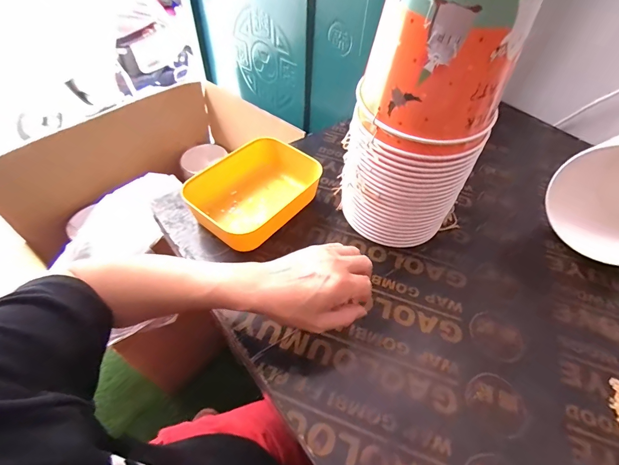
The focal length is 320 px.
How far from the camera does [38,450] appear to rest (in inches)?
6.98

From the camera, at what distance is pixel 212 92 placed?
3.659 feet

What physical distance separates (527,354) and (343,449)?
0.813 ft

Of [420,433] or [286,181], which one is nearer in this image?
[420,433]

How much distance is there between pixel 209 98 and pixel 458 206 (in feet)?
3.100

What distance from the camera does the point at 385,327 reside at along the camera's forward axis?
15.87 inches

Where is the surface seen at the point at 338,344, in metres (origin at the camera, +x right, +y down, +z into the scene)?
(0.035, 0.134, 0.388)

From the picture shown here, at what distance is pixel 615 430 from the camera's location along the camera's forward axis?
33.9cm

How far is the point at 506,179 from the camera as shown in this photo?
0.583 meters

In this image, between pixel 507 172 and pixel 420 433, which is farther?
pixel 507 172

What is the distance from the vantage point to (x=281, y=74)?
88.6cm

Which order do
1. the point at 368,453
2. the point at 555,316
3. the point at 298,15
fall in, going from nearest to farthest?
1. the point at 368,453
2. the point at 555,316
3. the point at 298,15

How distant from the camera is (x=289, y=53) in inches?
33.19

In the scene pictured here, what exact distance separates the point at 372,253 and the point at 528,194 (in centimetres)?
31.6

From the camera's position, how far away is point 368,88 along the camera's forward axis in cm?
37.6

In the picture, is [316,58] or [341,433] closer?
[341,433]

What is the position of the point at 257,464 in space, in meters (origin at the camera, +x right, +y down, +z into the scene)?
(-0.078, 0.347, 0.483)

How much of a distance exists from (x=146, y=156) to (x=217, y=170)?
32.76 inches

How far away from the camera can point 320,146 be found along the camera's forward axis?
649mm

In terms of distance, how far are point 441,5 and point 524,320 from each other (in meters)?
0.375

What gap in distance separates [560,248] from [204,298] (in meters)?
0.511

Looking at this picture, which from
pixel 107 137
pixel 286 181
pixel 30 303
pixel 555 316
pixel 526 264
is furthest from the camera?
pixel 107 137

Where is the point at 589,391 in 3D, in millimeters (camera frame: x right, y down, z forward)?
(314, 178, 363)
